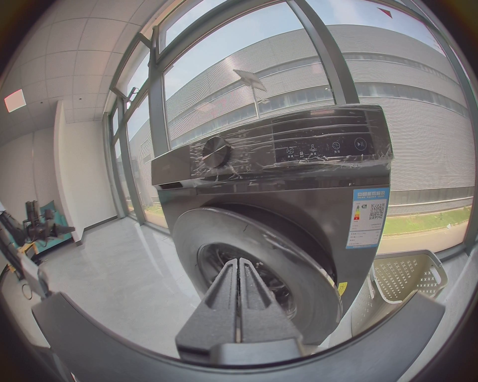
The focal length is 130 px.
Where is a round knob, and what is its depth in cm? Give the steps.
Pixel: (216, 151)
Edge pixels: (207, 165), (225, 140)
Span in the image = sqrt((225 - 207)**2 + (165 - 140)**2) = 31 px
Real span ~ 5.8 cm
Distance = focal length * real span / span in the image = 130 * 5.8 / 31 = 24.3 cm
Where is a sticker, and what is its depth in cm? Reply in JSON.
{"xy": [342, 285], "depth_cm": 19.0}
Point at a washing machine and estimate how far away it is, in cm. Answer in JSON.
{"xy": [289, 193], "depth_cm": 20.0}
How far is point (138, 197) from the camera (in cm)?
205.3
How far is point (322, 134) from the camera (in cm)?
15.6
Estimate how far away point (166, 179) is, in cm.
33.2
